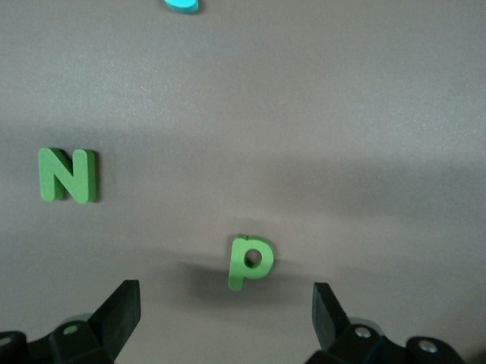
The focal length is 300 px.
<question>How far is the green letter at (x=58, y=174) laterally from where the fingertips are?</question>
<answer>Left 3.8 inches.</answer>
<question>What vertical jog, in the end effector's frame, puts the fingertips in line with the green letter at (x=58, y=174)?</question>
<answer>Up 2.7 inches.</answer>
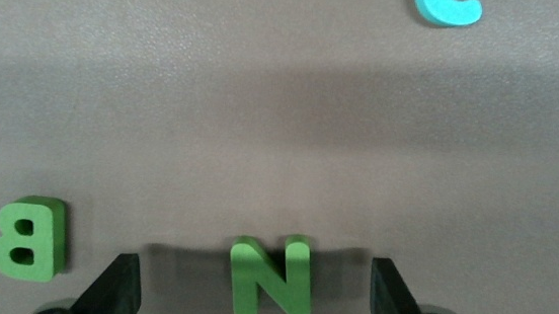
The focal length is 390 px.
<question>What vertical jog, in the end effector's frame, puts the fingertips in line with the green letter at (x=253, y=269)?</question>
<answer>Up 0.4 inches.</answer>
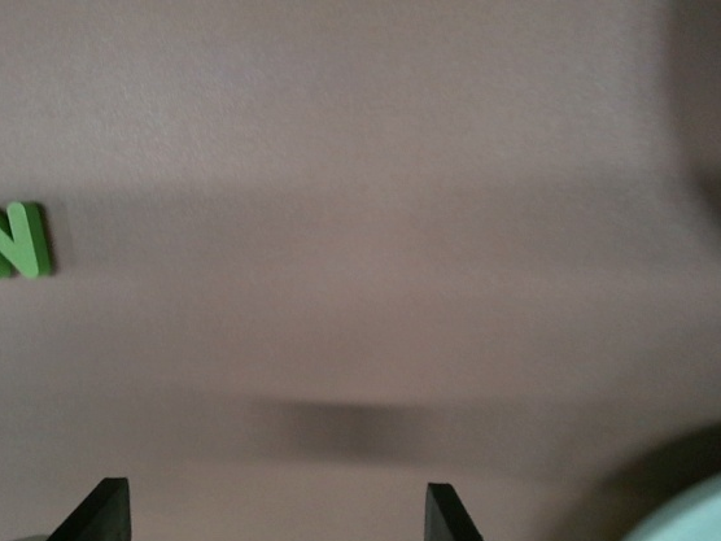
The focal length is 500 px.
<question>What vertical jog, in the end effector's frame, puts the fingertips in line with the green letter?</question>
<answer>Up 3.5 inches.</answer>
